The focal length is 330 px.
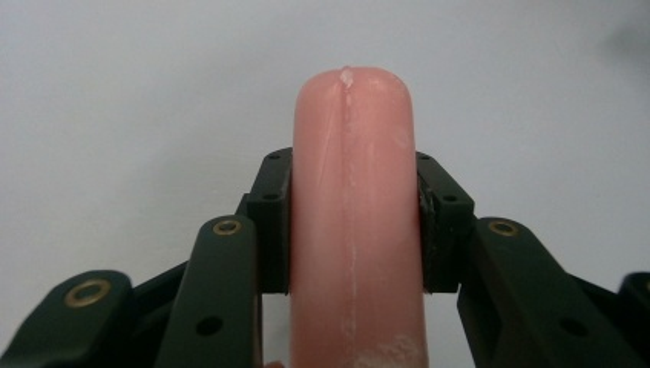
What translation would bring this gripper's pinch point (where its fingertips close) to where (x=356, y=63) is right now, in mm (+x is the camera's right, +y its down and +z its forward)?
(13, -64, 81)

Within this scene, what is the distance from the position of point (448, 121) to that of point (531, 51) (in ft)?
0.26

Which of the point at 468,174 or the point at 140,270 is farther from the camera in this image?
the point at 468,174

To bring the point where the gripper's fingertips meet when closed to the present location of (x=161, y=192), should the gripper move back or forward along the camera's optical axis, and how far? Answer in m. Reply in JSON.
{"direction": "forward", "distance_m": 0.049}

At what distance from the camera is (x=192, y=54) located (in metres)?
0.18

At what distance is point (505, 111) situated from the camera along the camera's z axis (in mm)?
188

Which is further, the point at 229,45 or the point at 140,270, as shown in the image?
the point at 229,45

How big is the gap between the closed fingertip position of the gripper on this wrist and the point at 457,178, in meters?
0.09

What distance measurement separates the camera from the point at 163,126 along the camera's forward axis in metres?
0.17

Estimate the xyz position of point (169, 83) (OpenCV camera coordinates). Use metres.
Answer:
(-0.082, -0.053, 0.175)

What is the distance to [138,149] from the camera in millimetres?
162

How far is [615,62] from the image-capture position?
0.677 feet

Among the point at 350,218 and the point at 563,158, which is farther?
the point at 563,158

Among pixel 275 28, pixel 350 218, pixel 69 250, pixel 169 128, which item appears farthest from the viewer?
pixel 275 28

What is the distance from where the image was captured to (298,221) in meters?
0.08

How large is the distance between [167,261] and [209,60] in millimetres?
108

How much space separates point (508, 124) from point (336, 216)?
0.503ft

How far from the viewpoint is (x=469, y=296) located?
0.07 m

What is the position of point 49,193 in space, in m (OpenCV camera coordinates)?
(-0.126, 0.004, 0.151)

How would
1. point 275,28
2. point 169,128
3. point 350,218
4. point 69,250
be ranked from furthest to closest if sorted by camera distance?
point 275,28, point 169,128, point 69,250, point 350,218

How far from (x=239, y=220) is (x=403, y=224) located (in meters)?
0.04

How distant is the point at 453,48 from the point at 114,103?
0.625 ft

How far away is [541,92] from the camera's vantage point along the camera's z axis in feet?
0.64

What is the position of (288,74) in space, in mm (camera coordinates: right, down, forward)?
(-20, -60, 182)

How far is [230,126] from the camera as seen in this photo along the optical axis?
6.69 inches

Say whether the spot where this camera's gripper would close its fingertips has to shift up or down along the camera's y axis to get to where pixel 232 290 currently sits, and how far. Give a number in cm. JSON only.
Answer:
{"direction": "down", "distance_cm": 2.3}

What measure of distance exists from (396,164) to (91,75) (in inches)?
6.90
